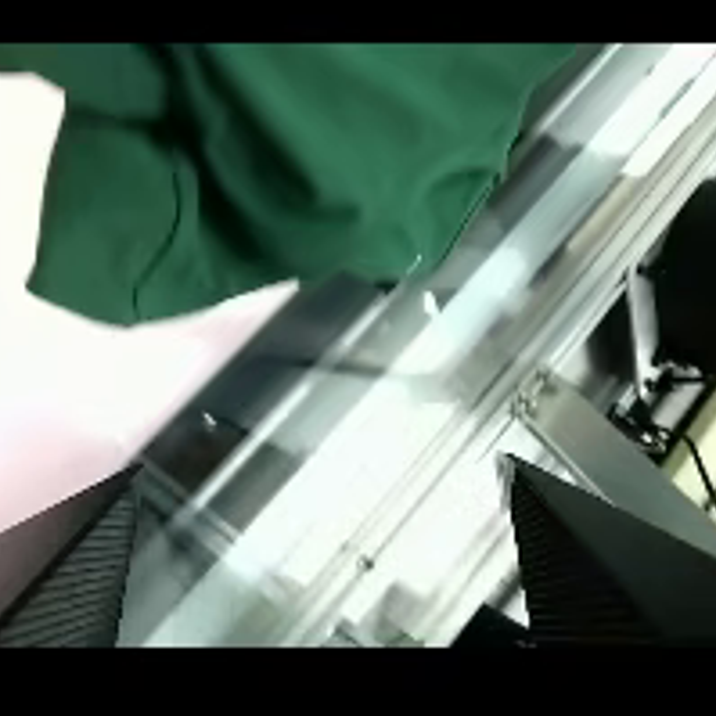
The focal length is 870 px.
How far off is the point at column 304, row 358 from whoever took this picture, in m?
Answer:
I'd say 0.394 m.
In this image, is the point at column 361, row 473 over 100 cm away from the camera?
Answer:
no
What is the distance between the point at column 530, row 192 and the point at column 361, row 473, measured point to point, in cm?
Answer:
~17.7 cm
